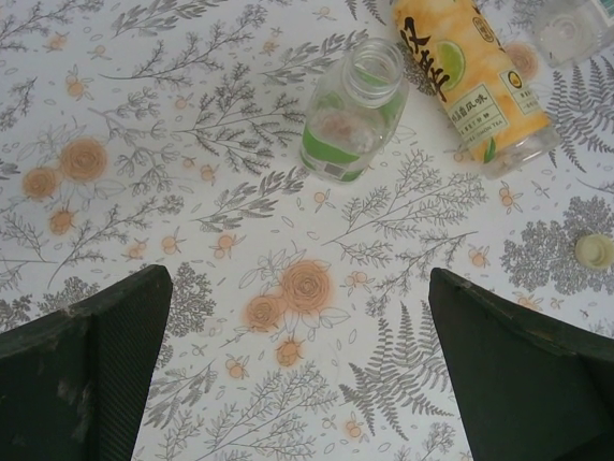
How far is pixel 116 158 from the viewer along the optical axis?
35.9 cm

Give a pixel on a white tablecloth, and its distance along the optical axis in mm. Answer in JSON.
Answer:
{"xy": [171, 211], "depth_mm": 358}

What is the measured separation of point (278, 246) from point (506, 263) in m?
0.202

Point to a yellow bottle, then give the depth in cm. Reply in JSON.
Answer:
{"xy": [470, 66], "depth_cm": 33.3}

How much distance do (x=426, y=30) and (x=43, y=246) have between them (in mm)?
367

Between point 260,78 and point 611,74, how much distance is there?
337mm

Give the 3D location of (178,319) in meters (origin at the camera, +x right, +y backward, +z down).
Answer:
(-0.107, -0.348, 0.074)

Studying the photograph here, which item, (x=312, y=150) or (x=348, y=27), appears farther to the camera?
(x=348, y=27)

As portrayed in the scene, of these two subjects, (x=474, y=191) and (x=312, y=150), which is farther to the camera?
(x=474, y=191)

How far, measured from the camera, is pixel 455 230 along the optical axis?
0.376 meters

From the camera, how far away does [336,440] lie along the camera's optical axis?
34.7cm

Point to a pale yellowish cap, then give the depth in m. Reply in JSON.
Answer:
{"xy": [596, 249], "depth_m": 0.383}

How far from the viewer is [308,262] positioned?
0.362 meters

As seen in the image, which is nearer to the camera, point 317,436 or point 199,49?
point 317,436

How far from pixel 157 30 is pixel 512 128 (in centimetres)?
31.8

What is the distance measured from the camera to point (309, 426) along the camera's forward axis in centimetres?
34.7

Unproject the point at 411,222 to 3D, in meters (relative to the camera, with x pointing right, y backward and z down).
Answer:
(0.092, -0.374, -0.007)

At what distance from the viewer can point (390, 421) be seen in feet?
1.157

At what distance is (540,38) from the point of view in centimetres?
40.0

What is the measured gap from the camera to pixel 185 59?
0.374 m
